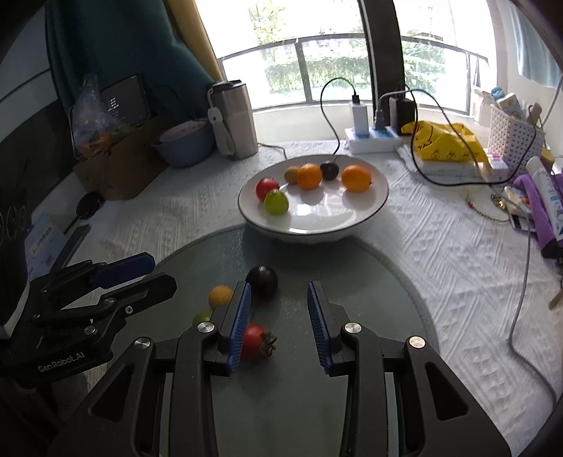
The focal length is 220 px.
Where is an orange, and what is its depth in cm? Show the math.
Pixel: (309, 175)
Opposite edges: (296, 176), (322, 176)
Span in pixels = 322 - 296 = 26 px
Real span ≈ 3.3 cm
Distance = focal length * real span / span in pixels = 220 * 3.3 / 26 = 27.9 cm
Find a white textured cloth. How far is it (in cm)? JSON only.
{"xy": [436, 230], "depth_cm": 19.0}
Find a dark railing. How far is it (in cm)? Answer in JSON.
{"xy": [305, 78], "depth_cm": 149.4}
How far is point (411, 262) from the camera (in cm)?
17.5
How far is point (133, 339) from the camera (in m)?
0.168
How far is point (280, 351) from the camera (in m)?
0.145
